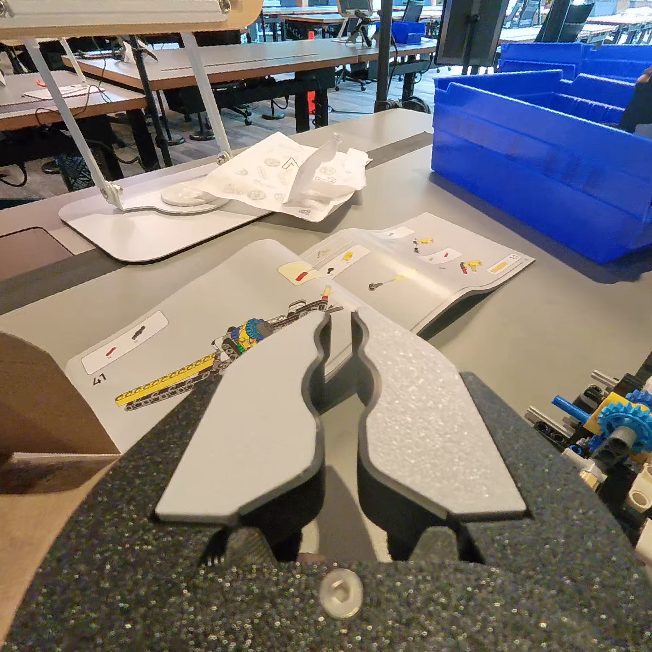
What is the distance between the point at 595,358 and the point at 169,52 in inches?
95.98

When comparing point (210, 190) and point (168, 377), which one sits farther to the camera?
point (210, 190)

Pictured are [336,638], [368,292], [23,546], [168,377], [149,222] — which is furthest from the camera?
[149,222]

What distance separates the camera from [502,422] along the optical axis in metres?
0.078

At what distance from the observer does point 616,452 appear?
13.5 centimetres

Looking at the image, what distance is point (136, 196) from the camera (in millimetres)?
413

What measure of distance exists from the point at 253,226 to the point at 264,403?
0.323 meters

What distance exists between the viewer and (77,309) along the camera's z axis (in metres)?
0.281

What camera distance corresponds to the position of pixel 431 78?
470.4 centimetres

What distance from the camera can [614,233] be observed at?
0.985ft

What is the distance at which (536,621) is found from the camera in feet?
0.145

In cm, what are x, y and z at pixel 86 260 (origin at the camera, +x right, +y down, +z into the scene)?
(-20.4, -5.5, 33.1)

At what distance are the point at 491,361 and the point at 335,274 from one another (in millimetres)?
129

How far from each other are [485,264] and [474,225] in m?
0.085

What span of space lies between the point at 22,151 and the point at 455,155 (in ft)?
4.801

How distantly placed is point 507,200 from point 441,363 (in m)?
0.374

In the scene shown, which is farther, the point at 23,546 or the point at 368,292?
the point at 368,292

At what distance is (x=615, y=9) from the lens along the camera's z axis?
4.841 metres

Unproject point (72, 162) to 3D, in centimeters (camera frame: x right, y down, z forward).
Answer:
(-123.7, -79.9, 192.5)

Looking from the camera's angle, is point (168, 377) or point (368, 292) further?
point (368, 292)

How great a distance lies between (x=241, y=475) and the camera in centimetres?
7.0

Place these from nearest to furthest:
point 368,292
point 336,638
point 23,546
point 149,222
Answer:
point 336,638
point 23,546
point 368,292
point 149,222

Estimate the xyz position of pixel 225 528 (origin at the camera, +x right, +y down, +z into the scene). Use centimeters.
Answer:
(-1.7, 3.4, 6.2)
